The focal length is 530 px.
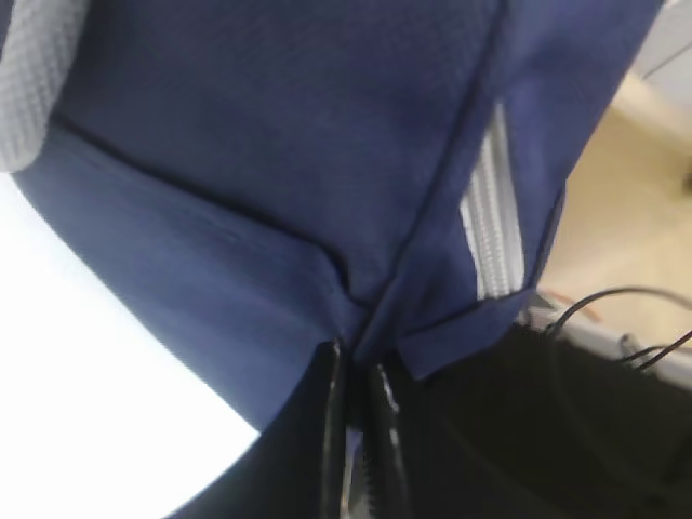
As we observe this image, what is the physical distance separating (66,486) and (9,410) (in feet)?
0.132

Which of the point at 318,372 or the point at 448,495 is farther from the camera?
the point at 318,372

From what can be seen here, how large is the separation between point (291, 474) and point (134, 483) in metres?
0.196

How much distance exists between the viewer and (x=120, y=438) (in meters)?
0.235

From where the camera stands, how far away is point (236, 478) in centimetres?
6.9

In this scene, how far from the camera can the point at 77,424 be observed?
23.2cm

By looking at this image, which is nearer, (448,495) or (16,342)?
(448,495)

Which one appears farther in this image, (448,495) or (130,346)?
(130,346)

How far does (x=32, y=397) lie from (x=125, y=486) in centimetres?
5.5

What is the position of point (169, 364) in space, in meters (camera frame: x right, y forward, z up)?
(-0.082, 0.247, -0.057)

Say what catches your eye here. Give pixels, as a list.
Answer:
- grey zipper [496, 222]

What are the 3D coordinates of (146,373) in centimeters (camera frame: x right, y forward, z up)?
(-9.1, 24.4, -6.0)

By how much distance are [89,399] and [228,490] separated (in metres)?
0.200

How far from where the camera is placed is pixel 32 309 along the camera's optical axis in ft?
0.782

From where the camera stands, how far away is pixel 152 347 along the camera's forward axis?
0.248m

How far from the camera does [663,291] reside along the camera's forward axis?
116.1 centimetres

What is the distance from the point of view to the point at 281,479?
6.9 centimetres

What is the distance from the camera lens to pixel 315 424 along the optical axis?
83 mm
